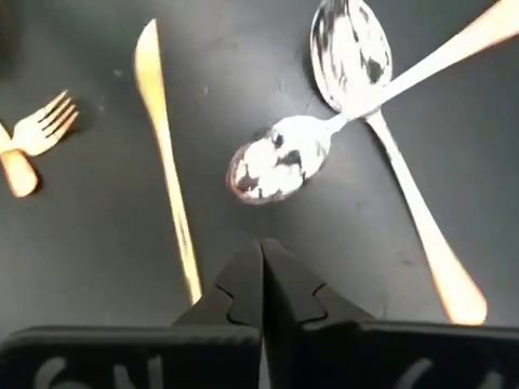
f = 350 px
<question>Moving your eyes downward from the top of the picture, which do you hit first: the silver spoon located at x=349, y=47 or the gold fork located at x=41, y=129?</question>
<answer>the silver spoon</answer>
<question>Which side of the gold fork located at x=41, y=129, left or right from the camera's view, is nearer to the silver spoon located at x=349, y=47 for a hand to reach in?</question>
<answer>right</answer>
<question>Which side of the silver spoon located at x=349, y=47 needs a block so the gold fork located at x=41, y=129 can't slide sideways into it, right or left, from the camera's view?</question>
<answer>left</answer>
